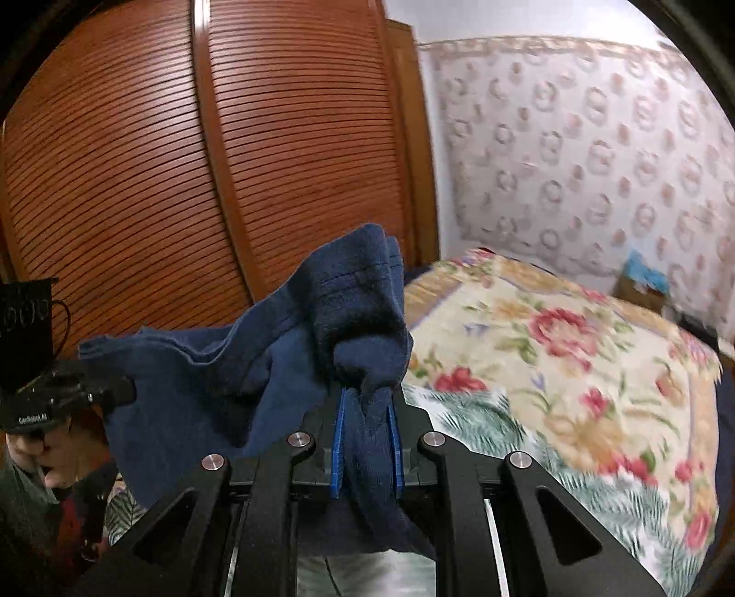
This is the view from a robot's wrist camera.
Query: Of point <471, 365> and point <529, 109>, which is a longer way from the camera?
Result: point <529, 109>
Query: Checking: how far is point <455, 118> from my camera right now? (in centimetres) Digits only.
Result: 158.8
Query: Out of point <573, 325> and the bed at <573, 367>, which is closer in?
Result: bed at <573, 367>
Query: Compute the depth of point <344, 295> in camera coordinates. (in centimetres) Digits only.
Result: 13.2
